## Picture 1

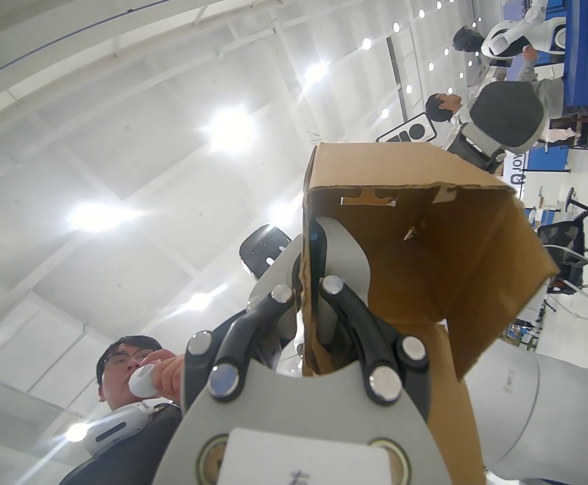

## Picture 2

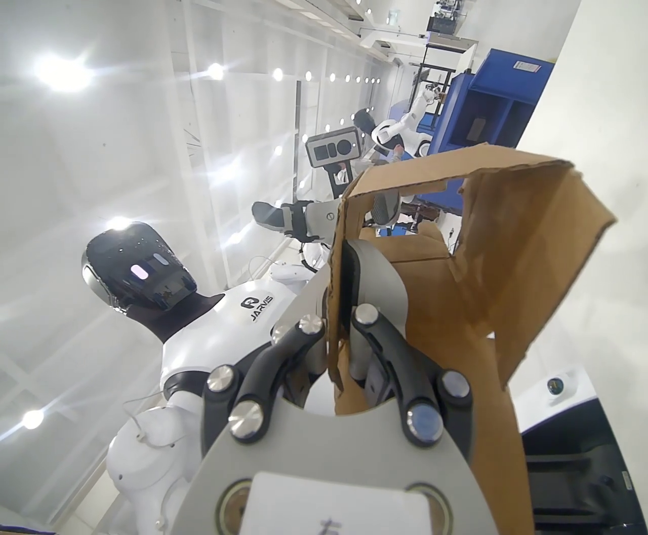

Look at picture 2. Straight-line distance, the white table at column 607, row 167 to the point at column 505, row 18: 4.81 meters.
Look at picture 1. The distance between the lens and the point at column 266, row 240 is 0.64 meters.
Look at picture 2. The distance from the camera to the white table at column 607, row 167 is 0.34 meters.
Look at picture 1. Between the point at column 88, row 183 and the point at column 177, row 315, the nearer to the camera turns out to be the point at column 88, row 183.
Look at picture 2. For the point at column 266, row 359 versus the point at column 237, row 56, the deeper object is the point at column 237, row 56.
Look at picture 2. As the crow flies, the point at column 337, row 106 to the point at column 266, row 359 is 8.03 meters.
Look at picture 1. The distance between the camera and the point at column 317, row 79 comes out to 4.17 meters.
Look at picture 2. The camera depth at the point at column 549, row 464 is 0.60 meters.
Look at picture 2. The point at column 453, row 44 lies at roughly 4.50 meters from the camera.
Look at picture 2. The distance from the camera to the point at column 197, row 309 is 0.50 meters.
